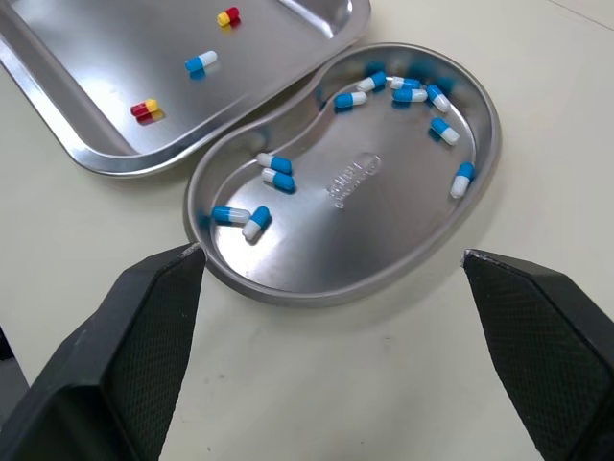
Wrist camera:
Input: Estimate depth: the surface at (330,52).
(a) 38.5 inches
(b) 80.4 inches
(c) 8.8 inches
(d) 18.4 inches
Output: c
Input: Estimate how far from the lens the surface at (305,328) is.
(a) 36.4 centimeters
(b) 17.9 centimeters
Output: b
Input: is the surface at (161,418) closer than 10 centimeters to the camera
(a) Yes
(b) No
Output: a
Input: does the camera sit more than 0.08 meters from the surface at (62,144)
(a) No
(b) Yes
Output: b
